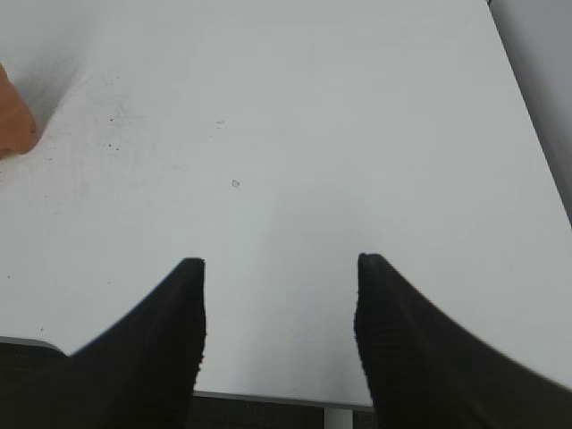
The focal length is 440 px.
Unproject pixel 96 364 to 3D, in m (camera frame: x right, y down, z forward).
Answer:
(-0.031, 0.027, 0.072)

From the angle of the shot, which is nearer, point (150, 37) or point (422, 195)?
point (422, 195)

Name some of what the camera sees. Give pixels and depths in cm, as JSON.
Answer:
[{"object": "bottle", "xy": [13, 121], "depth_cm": 40.5}]

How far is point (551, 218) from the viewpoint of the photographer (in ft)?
1.36

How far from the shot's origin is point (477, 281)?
37.2cm

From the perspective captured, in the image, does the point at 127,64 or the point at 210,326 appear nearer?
the point at 210,326

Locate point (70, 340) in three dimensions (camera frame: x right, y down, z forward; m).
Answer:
(-0.159, 0.103, 0.322)

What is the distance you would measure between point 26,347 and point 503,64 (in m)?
0.58

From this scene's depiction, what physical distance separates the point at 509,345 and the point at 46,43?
574mm

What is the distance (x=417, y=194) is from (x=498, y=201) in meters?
0.08

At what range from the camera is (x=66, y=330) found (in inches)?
12.84

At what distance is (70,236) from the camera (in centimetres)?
37.2

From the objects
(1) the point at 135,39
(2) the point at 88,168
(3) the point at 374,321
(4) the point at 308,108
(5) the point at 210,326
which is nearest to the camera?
(3) the point at 374,321

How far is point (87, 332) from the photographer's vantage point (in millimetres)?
326

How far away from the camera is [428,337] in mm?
79

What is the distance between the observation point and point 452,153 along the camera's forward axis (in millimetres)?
458

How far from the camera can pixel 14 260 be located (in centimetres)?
35.7

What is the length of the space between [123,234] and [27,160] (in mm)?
131
